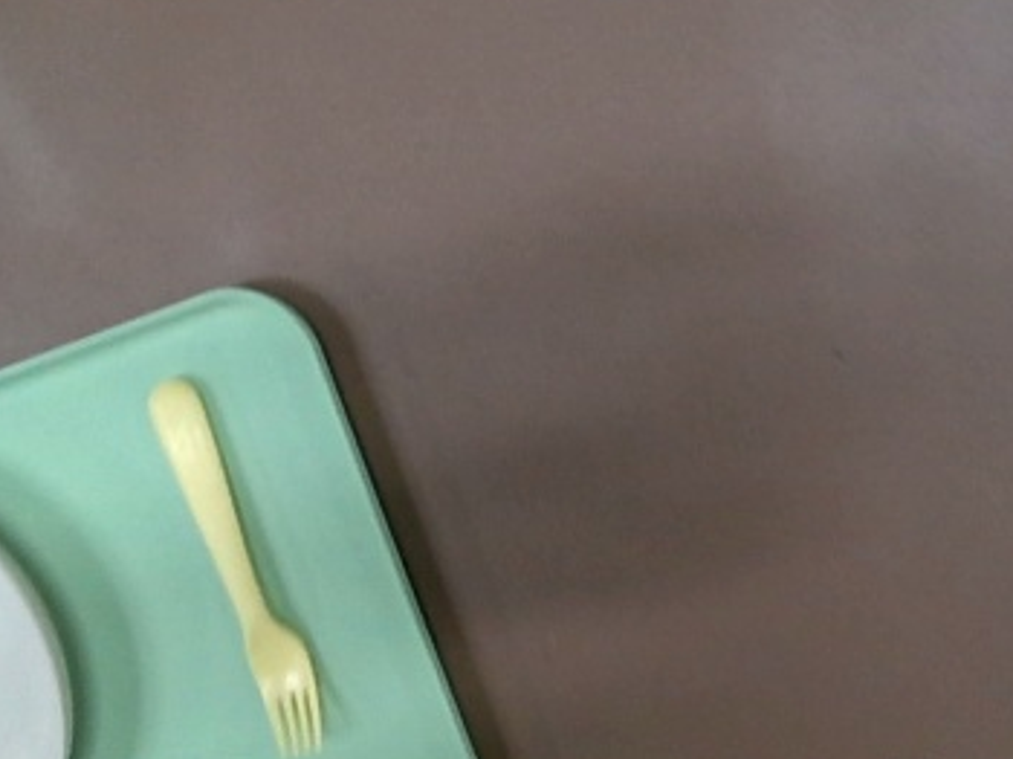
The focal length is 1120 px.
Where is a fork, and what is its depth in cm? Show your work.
Position in the image: (279, 656)
Edges: (169, 379), (312, 749)
Span in the image = √((312 - 169)² + (749 - 379)²) = 397 px
Actual span ≈ 16.2 cm
Distance = focal length · actual span / span in the image = 1120 · 16.2 / 397 = 45.7 cm
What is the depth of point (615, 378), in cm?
40.9
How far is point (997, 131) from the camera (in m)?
0.368
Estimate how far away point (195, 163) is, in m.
0.427
